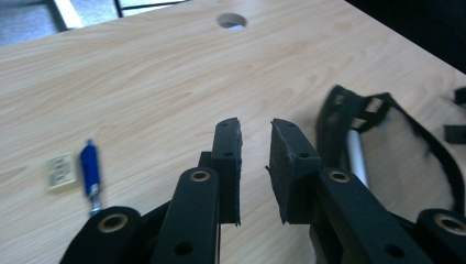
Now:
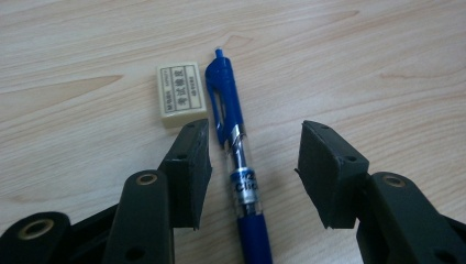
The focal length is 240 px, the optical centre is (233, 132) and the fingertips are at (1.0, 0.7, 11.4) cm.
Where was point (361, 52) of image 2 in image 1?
[186, 120]
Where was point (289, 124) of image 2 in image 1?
[134, 176]
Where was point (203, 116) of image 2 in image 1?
[75, 184]
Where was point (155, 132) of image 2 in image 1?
[47, 198]
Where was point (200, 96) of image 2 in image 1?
[72, 172]
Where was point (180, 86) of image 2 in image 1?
[59, 169]
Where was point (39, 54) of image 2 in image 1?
out of view
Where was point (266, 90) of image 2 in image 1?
[121, 158]
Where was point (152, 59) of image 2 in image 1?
[48, 152]
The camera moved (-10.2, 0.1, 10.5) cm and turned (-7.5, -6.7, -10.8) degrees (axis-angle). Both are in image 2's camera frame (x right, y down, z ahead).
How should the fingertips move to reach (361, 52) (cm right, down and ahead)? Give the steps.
Same point in image 1: (186, 120)
Lens distortion: small
With the camera's turn undone = (186, 120) rotated by (7.5, 6.7, 10.8) degrees = (220, 83)
Disparity in x = 220 − 361 = -141 px
Pixels from centre = 220 − 233 = -13 px
Depth = (focal length × move right − pixels from centre × move ahead) ÷ disparity = (240 × (-10.2) − (-13) × 10.5) ÷ (-141) = (-2448 − (-136.5)) ÷ (-141) = -2311.5 ÷ (-141) = 16.4 cm
Right of the camera = (x − centre x) × depth ÷ focal length = (361 − 233) × 16.4 ÷ 240 = 8.7 cm
Down from the camera = (y − centre y) × depth ÷ focal length = (52 − 132) × 16.4 ÷ 240 = -5.5 cm
Offset = (right, down, depth) − fingertips = (8.7, -5.5, 16.4) − (1.0, 0.7, 11.4) = (7.7, -6.2, 5.0) cm
Would the fingertips close on that exact spot? no
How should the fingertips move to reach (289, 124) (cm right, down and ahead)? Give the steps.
Same point in image 1: (134, 176)
Lens distortion: small
With the camera's turn undone = (134, 176) rotated by (7.5, 6.7, 10.8) degrees = (163, 127)
Disparity in x = 163 − 289 = -126 px
Pixels from centre = 163 − 233 = -70 px
Depth = (focal length × move right − pixels from centre × move ahead) ÷ disparity = (240 × (-10.2) − (-70) × 10.5) ÷ (-126) = (-2448 − (-735)) ÷ (-126) = -1713 ÷ (-126) = 13.6 cm
Right of the camera = (x − centre x) × depth ÷ focal length = (289 − 233) × 13.6 ÷ 240 = 3.2 cm
Down from the camera = (y − centre y) × depth ÷ focal length = (124 − 132) × 13.6 ÷ 240 = -0.5 cm
Offset = (right, down, depth) − fingertips = (3.2, -0.5, 13.6) − (1.0, 0.7, 11.4) = (2.2, -1.2, 2.2) cm
Would the fingertips close on that exact spot? no
